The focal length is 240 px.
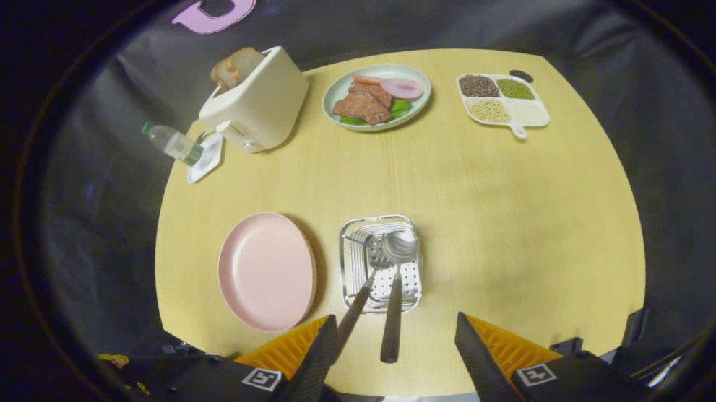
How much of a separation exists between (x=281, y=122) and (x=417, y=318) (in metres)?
0.44

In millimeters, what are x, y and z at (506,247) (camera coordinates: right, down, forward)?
(195, 67, 264)

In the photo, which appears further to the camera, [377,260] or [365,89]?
[365,89]

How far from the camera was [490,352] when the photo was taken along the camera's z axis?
0.07 m

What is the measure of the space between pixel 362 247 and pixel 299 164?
22.2 cm

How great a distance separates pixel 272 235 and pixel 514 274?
373mm

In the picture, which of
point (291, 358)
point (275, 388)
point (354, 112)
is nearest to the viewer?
point (275, 388)

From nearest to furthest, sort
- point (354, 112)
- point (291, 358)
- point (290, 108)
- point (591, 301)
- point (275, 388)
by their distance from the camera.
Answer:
point (275, 388) < point (291, 358) < point (591, 301) < point (354, 112) < point (290, 108)

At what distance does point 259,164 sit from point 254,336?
0.38 meters

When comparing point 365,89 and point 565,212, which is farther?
point 365,89

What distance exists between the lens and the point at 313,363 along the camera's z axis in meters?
0.08

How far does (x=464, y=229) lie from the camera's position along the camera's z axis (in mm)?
291

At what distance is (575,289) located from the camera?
20.2 centimetres

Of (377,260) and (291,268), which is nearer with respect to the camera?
(377,260)

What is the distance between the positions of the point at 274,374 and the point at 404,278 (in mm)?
241

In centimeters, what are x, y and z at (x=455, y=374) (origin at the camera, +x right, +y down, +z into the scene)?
(12.0, 26.7, 21.3)

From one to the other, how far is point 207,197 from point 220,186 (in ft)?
0.17

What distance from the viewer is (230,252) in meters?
0.38

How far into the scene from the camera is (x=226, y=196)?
459 mm

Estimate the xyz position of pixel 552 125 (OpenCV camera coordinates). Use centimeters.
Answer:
(33.4, -17.4, 29.9)

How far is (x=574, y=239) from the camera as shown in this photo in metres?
0.23

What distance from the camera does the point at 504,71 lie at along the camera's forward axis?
37.1 cm

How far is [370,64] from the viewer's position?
18.90 inches
